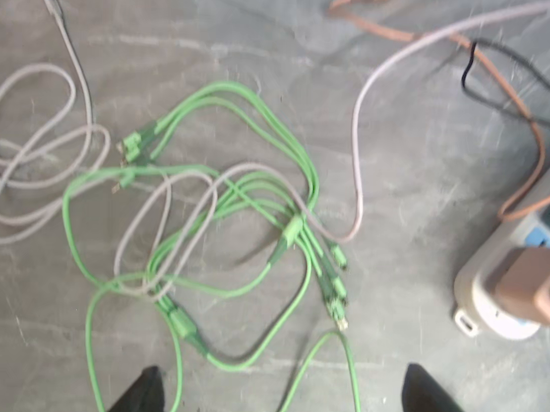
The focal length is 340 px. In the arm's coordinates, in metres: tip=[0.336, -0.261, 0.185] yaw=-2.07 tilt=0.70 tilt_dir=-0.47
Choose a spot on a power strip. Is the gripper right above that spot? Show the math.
Power strip: at (479, 314)
Going straight down, the gripper lands at: (292, 315)
Error right in the picture ≈ 0.128 m
Error up in the picture ≈ 0.004 m
Picture right, in the arm's axes = (cos(yaw), sin(yaw)) = (cos(-2.07), sin(-2.07)) = (-0.479, -0.878)
Picture up, in the arm's axes = (-sin(yaw), cos(yaw)) = (0.878, -0.479)
Move = error right · picture right + error up · picture up = 0.128 · (-0.479, -0.878) + 0.004 · (0.878, -0.479) = (-0.058, -0.114) m
Target = tip + move = (0.336, -0.261) + (-0.058, -0.114) = (0.278, -0.375) m
Length of the move = √((-0.058)² + (-0.114)²) = 0.128 m
Lined up (within 0.02 m)? 0.128 ≥ 0.02, so no
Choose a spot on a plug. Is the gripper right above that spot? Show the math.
Plug: at (546, 271)
Going straight down, the gripper lands at: (292, 315)
Error right in the picture ≈ 0.145 m
Error up in the picture ≈ 0.029 m
Picture right, in the arm's axes = (cos(yaw), sin(yaw)) = (cos(-2.07), sin(-2.07)) = (-0.479, -0.878)
Picture up, in the arm's axes = (-sin(yaw), cos(yaw)) = (0.878, -0.479)
Move = error right · picture right + error up · picture up = 0.145 · (-0.479, -0.878) + 0.029 · (0.878, -0.479) = (-0.044, -0.141) m
Target = tip + move = (0.336, -0.261) + (-0.044, -0.141) = (0.292, -0.402) m
Length of the move = √((-0.044)² + (-0.141)²) = 0.148 m
Lined up (within 0.02 m)? 0.148 ≥ 0.02, so no
